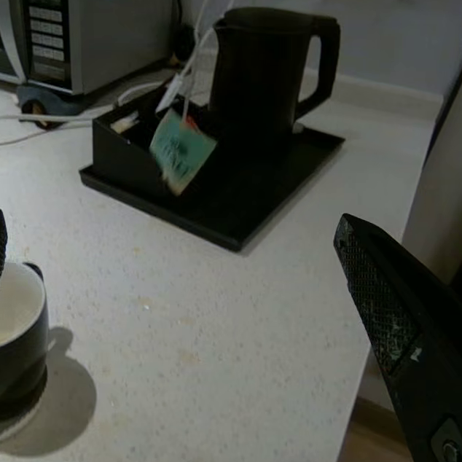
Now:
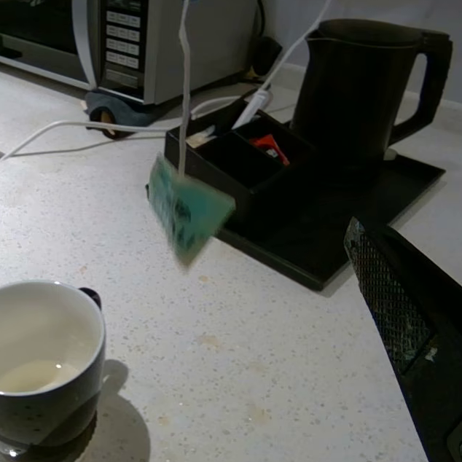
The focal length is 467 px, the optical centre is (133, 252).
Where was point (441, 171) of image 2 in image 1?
[342, 140]
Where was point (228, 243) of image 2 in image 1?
[157, 216]
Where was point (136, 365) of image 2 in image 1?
[79, 329]
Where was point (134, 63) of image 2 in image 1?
[60, 56]
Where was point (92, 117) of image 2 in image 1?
[23, 110]
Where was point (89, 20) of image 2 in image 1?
[13, 15]
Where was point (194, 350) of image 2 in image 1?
[130, 312]
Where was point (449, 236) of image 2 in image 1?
[348, 196]
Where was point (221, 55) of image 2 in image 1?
[143, 43]
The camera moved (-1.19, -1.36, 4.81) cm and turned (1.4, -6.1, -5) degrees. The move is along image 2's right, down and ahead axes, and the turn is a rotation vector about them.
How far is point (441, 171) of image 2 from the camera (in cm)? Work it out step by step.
In image 1: (342, 140)
Lens distortion: too large to triangulate
Depth by eye ≈ 63.1 cm
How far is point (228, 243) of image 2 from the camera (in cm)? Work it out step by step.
In image 1: (157, 216)
Lens distortion: small
With the camera's turn undone = (157, 216) rotated by (-1.4, 6.1, 5) degrees = (210, 232)
Disparity in x = 210 - 228 = -18 px
Pixels from centre = 210 - 133 = 77 px
Depth = (focal length × move right - pixels from centre × move ahead) / disparity = (467 × (-1.19) - 77 × 4.81) / (-18) = (-555.73 - 370.37) / (-18) = -926.1 / (-18) = 51.5 cm
